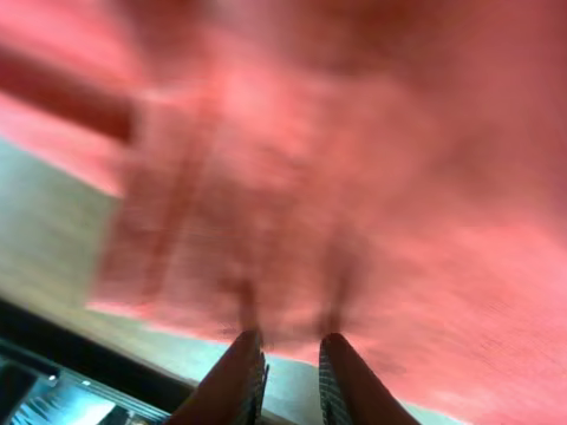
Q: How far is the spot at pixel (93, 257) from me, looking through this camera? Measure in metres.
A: 0.153 metres.
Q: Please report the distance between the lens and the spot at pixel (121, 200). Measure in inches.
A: 4.6 inches.
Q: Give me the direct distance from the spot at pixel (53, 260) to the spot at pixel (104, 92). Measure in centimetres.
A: 11.2 centimetres.
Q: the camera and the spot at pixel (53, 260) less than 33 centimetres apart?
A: Yes.
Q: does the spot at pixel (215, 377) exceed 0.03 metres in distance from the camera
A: Yes.
